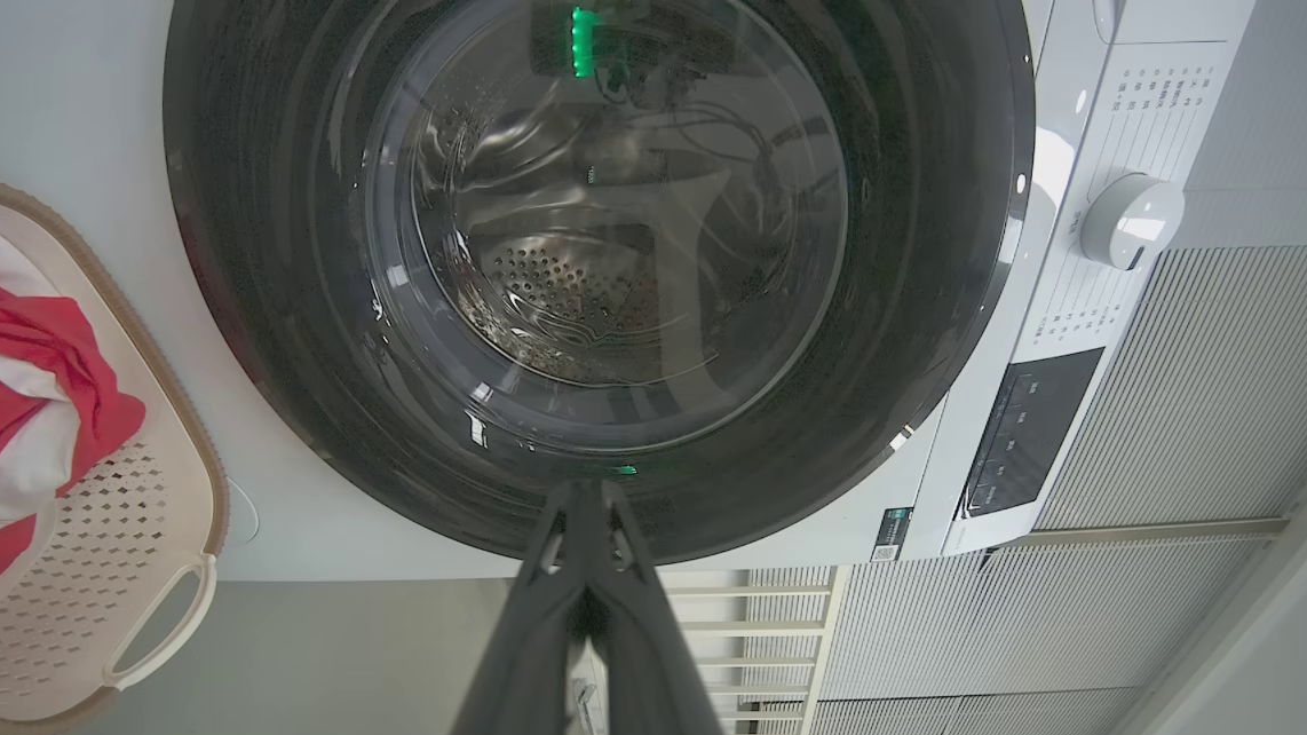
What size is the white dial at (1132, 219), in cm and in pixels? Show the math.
Actual size: about 5.4 cm
Edge pixels: (1116, 266), (1149, 175)
Apparent size = sqrt((1149 - 1116)^2 + (266 - 175)^2) = 97 px
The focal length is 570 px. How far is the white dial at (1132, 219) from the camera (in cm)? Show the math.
Depth = focal length * actual size / apparent size = 570 * 5.4 / 97 = 31.7 cm
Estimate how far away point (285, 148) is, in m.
0.305
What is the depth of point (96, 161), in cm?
34.6
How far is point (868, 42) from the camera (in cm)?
27.3
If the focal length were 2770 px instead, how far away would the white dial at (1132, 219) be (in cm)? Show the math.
Depth = focal length * actual size / apparent size = 2770 * 5.4 / 97 = 154.2 cm
